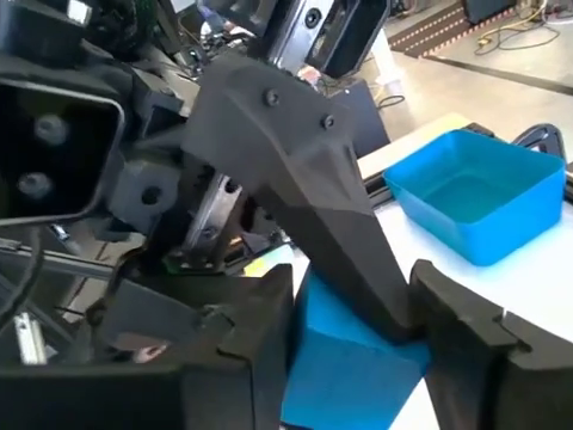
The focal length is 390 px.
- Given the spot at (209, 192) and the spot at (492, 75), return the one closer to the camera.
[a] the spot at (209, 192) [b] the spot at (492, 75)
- a
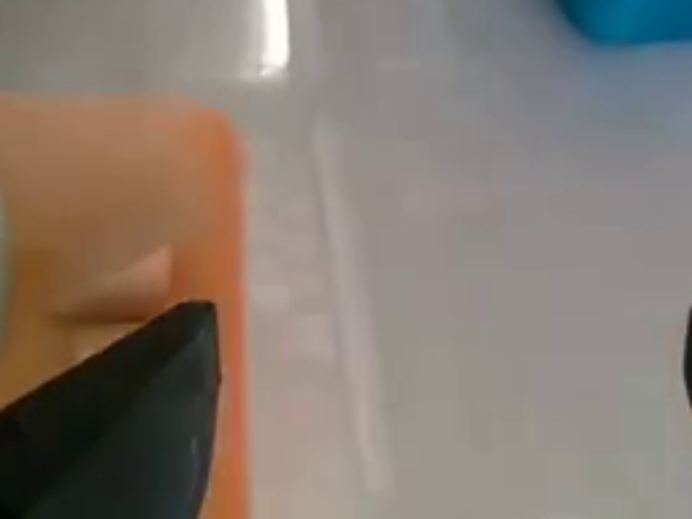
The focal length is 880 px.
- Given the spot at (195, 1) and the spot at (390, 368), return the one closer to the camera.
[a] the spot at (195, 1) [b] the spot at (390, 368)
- b
